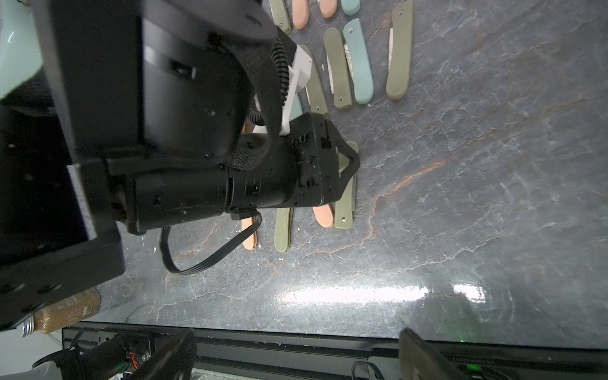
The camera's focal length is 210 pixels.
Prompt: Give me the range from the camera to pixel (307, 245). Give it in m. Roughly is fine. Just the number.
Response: 0.29

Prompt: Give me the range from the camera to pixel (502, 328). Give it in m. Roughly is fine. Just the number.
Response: 0.20

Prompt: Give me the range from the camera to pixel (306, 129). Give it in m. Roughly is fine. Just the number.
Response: 0.17

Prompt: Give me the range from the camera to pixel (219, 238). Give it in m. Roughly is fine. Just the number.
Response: 0.37

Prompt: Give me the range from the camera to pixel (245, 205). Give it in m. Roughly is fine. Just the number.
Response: 0.15

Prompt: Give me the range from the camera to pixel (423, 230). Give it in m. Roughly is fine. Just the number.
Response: 0.23

